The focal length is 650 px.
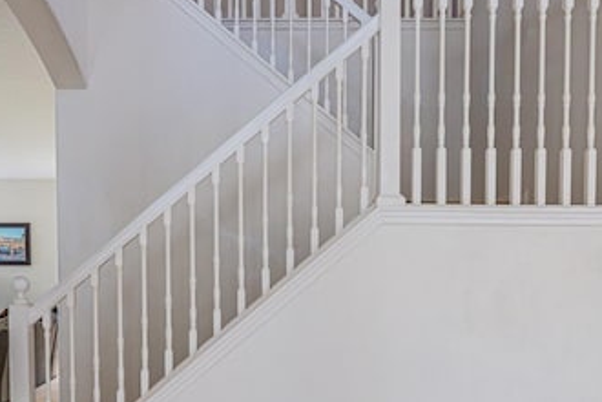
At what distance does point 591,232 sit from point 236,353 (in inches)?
58.7

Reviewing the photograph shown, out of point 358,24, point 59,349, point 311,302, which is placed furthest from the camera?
point 358,24

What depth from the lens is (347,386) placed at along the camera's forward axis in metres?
2.63

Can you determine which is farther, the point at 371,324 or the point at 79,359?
the point at 79,359

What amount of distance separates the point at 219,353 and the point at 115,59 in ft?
6.09

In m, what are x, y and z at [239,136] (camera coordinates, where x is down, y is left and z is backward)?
(-0.26, 0.24, -2.57)

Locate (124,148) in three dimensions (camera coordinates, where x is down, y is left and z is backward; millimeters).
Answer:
(-294, 986, -3638)

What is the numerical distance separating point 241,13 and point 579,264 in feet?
8.88

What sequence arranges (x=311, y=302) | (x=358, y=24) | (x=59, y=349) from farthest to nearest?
(x=358, y=24)
(x=59, y=349)
(x=311, y=302)

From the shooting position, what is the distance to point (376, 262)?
8.53 feet

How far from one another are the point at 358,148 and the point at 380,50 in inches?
41.6

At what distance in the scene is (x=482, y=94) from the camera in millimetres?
4257

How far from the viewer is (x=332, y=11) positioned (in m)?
4.71

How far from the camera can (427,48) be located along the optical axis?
421cm

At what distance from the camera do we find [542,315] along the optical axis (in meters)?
2.61

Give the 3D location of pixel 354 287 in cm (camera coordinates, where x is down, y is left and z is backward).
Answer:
(34, -21, -261)

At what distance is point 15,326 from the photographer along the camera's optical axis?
8.72 feet

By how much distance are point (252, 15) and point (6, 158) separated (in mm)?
3831

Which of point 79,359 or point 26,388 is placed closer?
point 26,388

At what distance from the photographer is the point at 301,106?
365cm

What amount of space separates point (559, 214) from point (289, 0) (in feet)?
6.63

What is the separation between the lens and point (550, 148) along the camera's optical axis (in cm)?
352

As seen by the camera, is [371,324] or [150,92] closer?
[371,324]
